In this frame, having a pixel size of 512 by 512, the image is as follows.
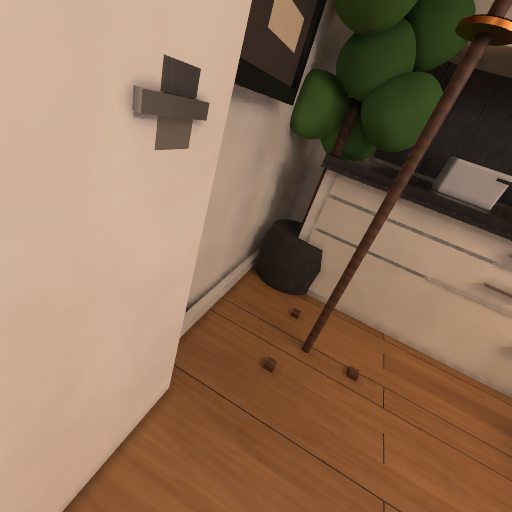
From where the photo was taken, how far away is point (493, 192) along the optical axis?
1325mm

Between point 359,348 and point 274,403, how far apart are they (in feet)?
2.278

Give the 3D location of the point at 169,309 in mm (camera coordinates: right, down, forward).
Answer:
(-241, 149, 750)

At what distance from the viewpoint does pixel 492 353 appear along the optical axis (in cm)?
154.0

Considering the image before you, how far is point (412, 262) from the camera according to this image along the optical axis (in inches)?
60.30

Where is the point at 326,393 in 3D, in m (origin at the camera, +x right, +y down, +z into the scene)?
(0.328, 0.640, 1.253)

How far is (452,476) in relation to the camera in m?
1.094

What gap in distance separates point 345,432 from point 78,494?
0.944 meters

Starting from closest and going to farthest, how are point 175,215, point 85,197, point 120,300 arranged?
1. point 85,197
2. point 120,300
3. point 175,215

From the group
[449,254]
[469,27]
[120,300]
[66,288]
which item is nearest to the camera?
[66,288]

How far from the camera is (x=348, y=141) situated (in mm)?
1557

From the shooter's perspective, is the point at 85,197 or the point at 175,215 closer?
the point at 85,197

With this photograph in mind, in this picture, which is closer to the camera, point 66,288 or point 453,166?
point 66,288

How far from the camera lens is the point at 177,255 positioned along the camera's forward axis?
655 mm

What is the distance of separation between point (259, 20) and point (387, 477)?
1571 mm

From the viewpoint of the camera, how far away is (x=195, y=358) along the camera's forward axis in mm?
1209

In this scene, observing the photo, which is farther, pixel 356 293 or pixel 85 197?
pixel 356 293

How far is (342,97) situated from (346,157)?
0.318m

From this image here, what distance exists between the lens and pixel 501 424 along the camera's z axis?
1.403 m

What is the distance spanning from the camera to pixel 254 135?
1194mm

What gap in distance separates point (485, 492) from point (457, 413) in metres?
0.352

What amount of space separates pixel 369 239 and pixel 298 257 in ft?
2.080

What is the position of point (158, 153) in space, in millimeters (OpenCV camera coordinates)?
(-161, -169, 445)
